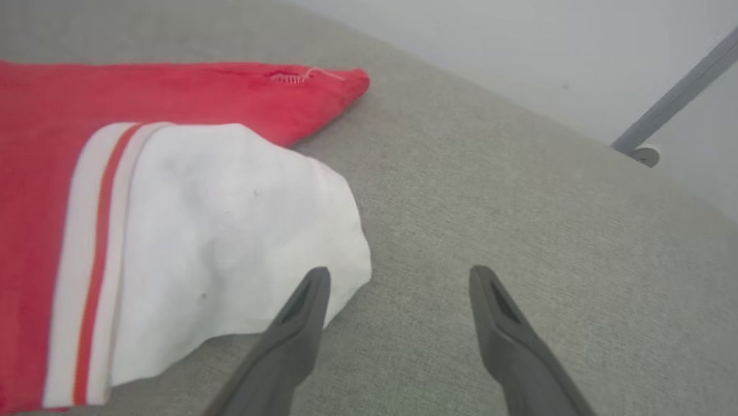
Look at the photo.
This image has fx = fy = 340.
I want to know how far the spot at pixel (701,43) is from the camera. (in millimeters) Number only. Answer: 319
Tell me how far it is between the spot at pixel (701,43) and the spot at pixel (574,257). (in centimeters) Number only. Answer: 31.1
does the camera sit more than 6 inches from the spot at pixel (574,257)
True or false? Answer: true
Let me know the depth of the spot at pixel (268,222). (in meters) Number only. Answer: 0.141
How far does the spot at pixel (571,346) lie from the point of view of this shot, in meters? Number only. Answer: 0.185
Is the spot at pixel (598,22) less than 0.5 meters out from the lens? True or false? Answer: true
